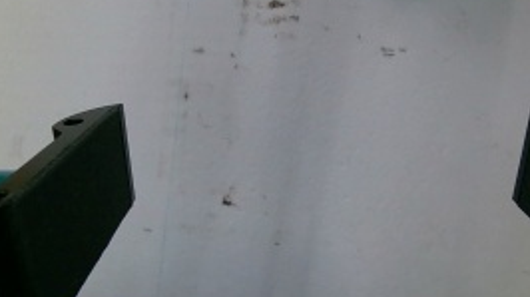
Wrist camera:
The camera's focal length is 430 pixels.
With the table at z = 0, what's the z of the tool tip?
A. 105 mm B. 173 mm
B.
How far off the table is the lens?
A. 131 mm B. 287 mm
B.
